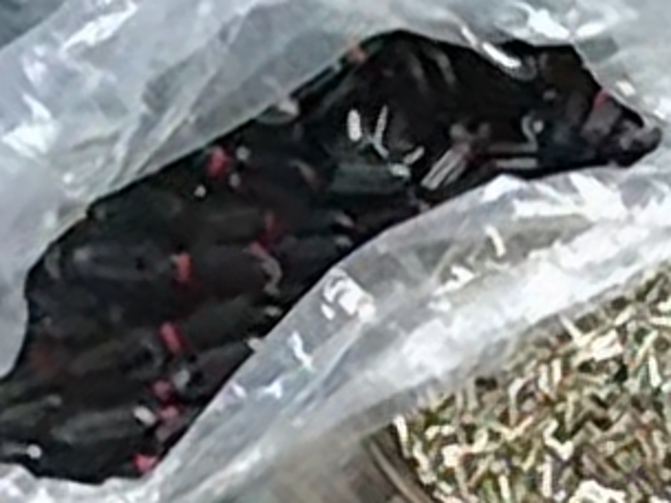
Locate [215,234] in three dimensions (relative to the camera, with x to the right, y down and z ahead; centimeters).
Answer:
(-2.8, -0.4, 38.8)

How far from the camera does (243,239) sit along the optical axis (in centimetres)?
39.0

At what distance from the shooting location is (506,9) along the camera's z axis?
1.282 ft

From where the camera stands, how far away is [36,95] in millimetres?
339

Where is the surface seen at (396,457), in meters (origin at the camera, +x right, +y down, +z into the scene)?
(0.013, 0.043, 0.335)

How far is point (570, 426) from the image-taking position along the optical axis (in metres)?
0.336

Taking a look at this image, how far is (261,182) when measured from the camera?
394mm

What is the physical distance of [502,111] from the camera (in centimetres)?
42.6

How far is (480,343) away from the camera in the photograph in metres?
0.349

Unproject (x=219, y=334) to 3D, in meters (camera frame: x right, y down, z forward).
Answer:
(-0.026, 0.019, 0.363)

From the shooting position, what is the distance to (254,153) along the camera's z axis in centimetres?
39.6

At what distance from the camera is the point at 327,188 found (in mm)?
399
